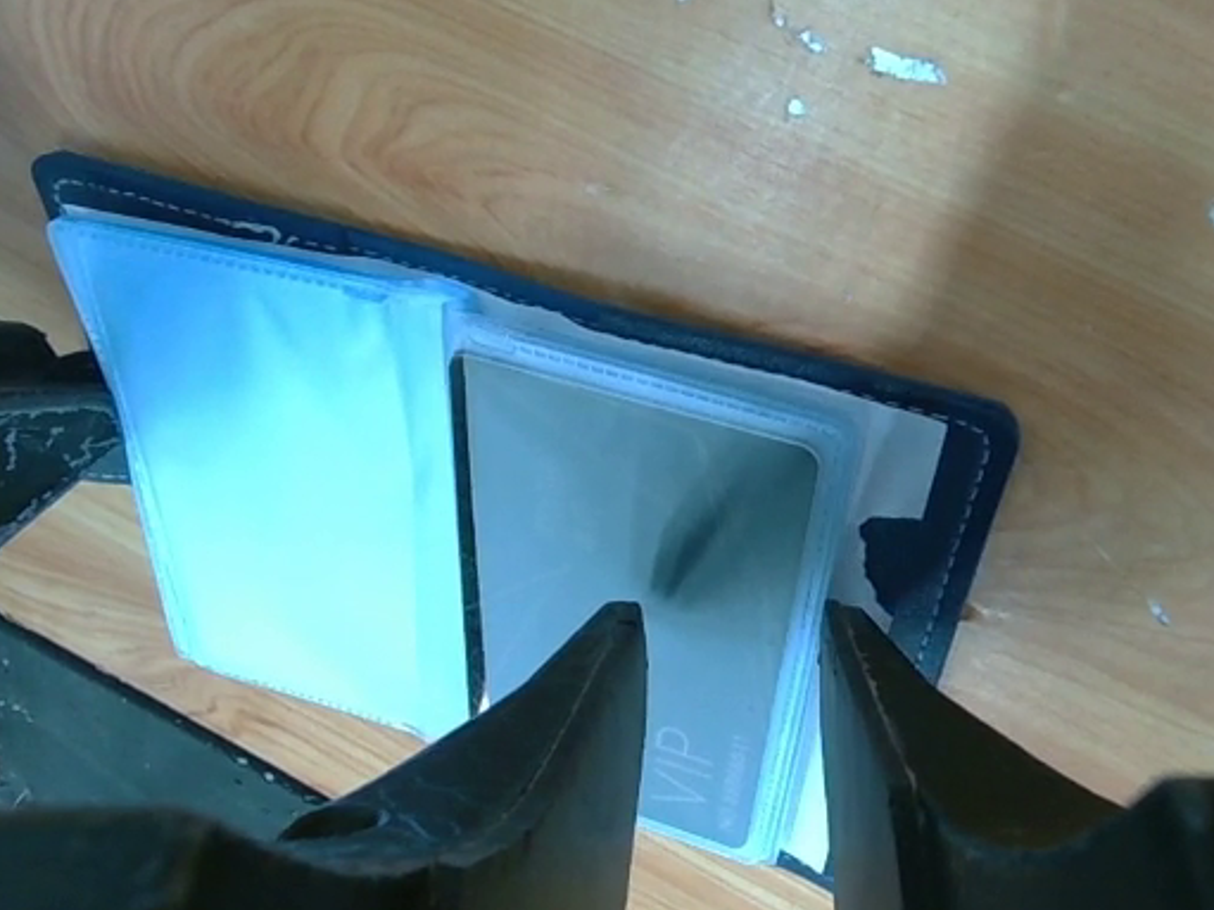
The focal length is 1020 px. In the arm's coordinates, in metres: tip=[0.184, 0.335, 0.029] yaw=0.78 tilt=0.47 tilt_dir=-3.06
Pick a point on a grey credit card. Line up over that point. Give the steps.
Grey credit card: at (645, 507)
Where the gripper would land: (713, 587)
Offset right in the picture ≈ -0.011 m
Offset up in the picture ≈ 0.012 m
Picture right, in the arm's axes = (cos(yaw), sin(yaw)) = (cos(0.78), sin(0.78)) = (0.711, 0.703)
Picture up, in the arm's axes = (-sin(yaw), cos(yaw)) = (-0.703, 0.711)
Move = offset right · picture right + offset up · picture up = -0.011 · (0.711, 0.703) + 0.012 · (-0.703, 0.711) = (-0.016, 0.001) m
Target = tip + move = (0.184, 0.335) + (-0.016, 0.001) = (0.168, 0.336) m
Length of the move = √((-0.016)² + 0.001²) = 0.016 m
Already lined up (within 0.02 m)? 0.016 < 0.02, so yes
